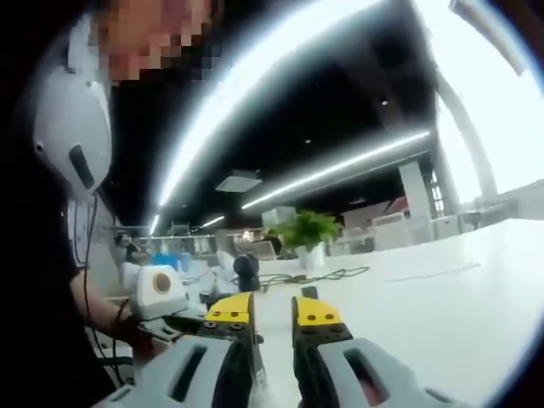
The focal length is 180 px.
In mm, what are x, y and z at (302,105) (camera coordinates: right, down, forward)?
(299, -1452, 2205)

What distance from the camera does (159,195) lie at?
3.879 m

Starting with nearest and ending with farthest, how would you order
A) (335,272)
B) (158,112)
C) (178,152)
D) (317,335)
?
(317,335) < (335,272) < (158,112) < (178,152)

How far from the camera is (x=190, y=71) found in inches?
52.55

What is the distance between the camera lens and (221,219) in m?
5.364

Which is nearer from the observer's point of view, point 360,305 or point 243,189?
point 360,305

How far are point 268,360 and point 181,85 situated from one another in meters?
2.371

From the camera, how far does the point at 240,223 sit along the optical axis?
17.396ft

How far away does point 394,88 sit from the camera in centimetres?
176.2

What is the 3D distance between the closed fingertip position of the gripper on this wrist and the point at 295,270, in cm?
80.7

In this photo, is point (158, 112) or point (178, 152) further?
point (178, 152)

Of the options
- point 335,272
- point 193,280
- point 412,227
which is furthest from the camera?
point 412,227

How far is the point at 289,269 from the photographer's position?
958mm

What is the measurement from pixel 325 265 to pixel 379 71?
239.2cm

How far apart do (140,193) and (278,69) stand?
13.798 ft

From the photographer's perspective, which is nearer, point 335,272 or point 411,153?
point 335,272

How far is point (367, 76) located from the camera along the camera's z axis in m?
1.630

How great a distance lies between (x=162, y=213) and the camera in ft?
15.735

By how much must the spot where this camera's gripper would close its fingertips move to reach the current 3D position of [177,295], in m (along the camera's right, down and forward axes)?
(-0.140, 0.052, 0.051)

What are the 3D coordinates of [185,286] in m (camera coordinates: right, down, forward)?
(-0.432, 0.351, 0.681)

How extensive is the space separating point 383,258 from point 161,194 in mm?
4754

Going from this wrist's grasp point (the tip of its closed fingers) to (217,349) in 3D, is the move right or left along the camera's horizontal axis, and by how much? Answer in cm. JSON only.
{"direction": "left", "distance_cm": 3.6}

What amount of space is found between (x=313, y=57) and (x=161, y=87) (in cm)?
177.5

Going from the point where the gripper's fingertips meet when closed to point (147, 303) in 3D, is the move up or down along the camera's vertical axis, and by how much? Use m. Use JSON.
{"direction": "down", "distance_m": 0.048}

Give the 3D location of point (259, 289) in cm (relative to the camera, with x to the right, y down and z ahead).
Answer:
(-7.5, 28.4, 59.3)

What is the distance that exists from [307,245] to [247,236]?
4389mm

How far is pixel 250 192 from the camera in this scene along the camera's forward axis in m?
4.920
